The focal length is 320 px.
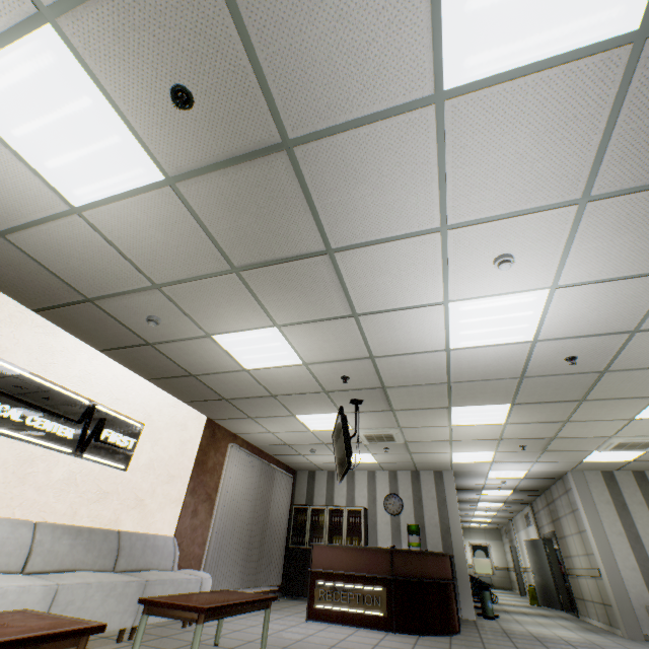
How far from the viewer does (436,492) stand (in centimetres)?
940

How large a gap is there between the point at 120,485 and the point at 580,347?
6.75m

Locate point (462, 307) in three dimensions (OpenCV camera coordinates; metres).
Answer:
(1.51, -0.18, 3.54)

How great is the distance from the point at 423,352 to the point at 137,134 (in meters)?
3.77

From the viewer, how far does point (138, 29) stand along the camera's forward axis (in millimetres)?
1797

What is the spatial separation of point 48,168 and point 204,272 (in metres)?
1.40

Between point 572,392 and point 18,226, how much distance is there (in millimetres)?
7253

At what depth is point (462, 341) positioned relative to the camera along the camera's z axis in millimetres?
4066

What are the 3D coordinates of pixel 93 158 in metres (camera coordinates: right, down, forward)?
(-1.72, -1.24, 2.42)

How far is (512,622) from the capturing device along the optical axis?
7.77 m

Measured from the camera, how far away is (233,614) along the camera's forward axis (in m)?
3.44

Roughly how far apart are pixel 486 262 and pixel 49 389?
5375mm

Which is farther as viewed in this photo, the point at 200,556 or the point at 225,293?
the point at 200,556

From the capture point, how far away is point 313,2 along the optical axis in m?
1.66

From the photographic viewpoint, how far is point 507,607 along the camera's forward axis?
10.7 metres

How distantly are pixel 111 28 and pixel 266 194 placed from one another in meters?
1.22

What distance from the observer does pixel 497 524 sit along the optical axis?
66.7 ft

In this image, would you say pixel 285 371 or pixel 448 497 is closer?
pixel 285 371

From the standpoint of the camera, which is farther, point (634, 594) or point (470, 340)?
point (634, 594)

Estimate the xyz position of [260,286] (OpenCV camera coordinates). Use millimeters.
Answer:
(-689, -407, 3473)

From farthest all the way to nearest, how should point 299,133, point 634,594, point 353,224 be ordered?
point 634,594 > point 353,224 > point 299,133

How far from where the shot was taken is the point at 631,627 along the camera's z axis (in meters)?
6.89

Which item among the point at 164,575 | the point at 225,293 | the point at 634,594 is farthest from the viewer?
the point at 634,594
